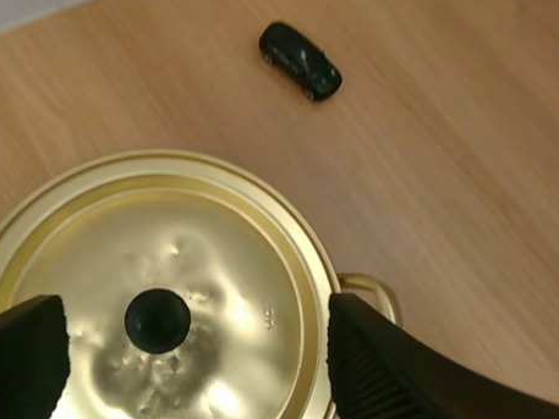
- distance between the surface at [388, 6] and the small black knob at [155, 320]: 32.5 centimetres
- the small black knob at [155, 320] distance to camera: 18.5 centimetres
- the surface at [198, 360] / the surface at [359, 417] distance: 12.2 centimetres
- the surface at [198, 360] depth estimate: 20.6 centimetres
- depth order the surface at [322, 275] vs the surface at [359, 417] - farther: the surface at [322, 275]
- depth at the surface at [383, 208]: 33.1 centimetres
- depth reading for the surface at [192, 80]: 33.2 centimetres
